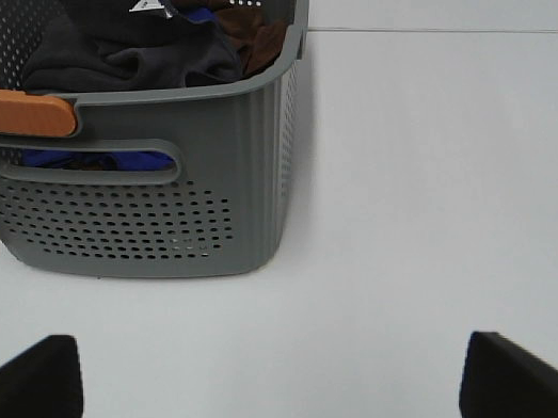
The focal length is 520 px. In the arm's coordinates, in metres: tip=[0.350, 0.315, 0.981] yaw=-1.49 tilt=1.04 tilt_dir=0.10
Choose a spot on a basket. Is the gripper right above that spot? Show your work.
Basket: at (146, 218)
Spot straight below the gripper: below the image
Error right in the image ≈ -0.090 m
Error up in the image ≈ 0.188 m
Image right, in the arm's axes = (cos(yaw), sin(yaw)) = (cos(-1.49), sin(-1.49)) = (0.081, -0.997)
Image up, in the arm's axes = (-sin(yaw), cos(yaw)) = (0.997, 0.081)
Move = error right × image right + error up × image up = -0.090 × (0.081, -0.997) + 0.188 × (0.997, 0.081) = (0.180, 0.105) m
Goal = tip + move = (0.350, 0.315) + (0.180, 0.105) = (0.530, 0.420) m
Length of the move = √(0.180² + 0.105²) = 0.208 m
Lined up (within 0.02 m)? 0.208 ≥ 0.02, so no
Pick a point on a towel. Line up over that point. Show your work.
Towel: at (124, 48)
Spot straight below the gripper: below the image
Error right in the image ≈ -0.121 m
Error up in the image ≈ 0.335 m
Image right, in the arm's axes = (cos(yaw), sin(yaw)) = (cos(-1.49), sin(-1.49)) = (0.081, -0.997)
Image up, in the arm's axes = (-sin(yaw), cos(yaw)) = (0.997, 0.081)
Move = error right × image right + error up × image up = -0.121 × (0.081, -0.997) + 0.335 × (0.997, 0.081) = (0.324, 0.148) m
Goal = tip + move = (0.350, 0.315) + (0.324, 0.148) = (0.674, 0.463) m
Length of the move = √(0.324² + 0.148²) = 0.356 m
Lined up already (within 0.02 m)? 0.356 ≥ 0.02, so no
